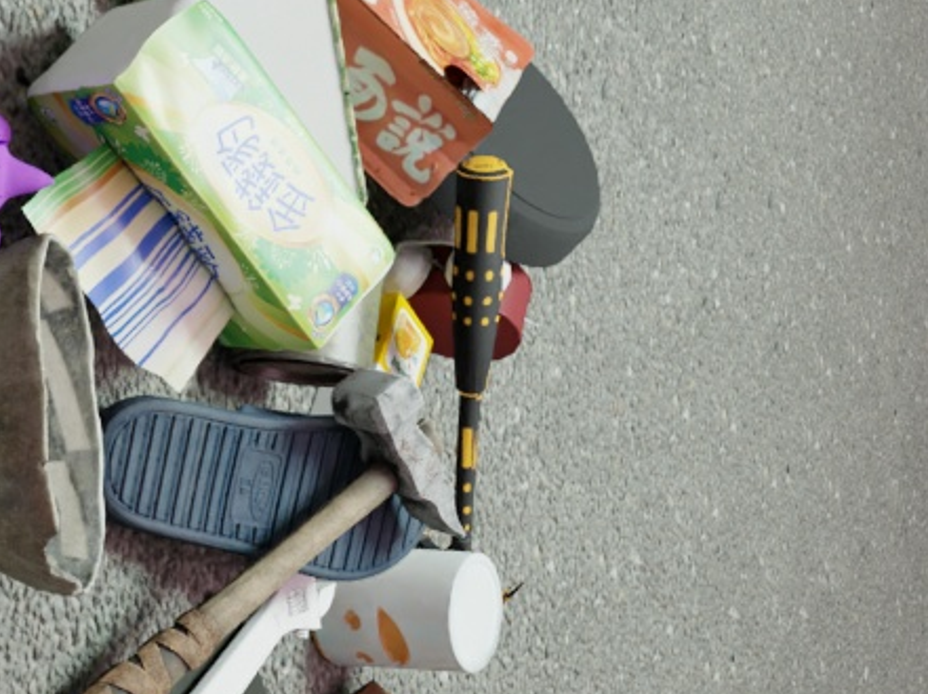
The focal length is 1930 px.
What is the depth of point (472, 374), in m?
1.27
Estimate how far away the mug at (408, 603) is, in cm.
129.5
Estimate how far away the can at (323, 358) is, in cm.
119.2
